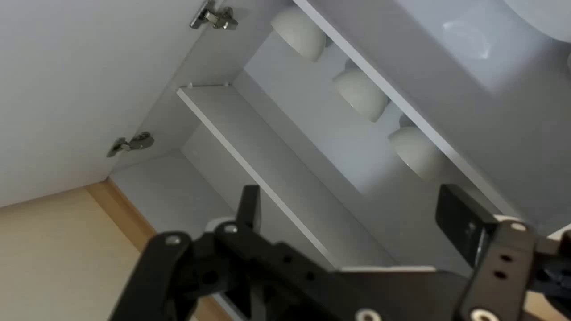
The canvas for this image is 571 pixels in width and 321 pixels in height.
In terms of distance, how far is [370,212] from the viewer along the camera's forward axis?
0.88 meters

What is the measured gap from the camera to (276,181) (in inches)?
29.57

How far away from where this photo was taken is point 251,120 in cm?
86.9

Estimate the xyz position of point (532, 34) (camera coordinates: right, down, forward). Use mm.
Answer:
(493, -254, 659)

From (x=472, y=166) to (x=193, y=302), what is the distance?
0.60 m

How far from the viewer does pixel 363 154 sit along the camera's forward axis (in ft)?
2.77

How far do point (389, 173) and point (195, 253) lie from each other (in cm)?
77.9

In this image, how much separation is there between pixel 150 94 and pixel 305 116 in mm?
394

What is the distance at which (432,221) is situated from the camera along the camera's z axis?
0.82 m

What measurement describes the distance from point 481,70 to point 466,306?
2.564 feet

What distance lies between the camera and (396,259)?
2.915ft

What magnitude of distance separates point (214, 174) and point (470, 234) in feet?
3.07

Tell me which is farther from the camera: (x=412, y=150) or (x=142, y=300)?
(x=412, y=150)

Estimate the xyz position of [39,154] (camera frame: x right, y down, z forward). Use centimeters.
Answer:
(-42.1, -1.1, 55.4)

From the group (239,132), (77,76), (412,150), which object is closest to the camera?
(77,76)

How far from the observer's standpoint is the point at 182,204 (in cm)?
90.4

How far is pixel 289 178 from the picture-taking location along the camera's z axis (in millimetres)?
801

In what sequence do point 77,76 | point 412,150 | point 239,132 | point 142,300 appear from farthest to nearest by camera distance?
point 239,132 → point 412,150 → point 77,76 → point 142,300

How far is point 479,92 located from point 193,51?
618mm

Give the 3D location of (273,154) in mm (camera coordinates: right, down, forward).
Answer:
(-36, -16, 829)

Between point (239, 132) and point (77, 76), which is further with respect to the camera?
point (239, 132)

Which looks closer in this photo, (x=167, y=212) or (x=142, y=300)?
(x=142, y=300)

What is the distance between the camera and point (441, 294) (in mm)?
86
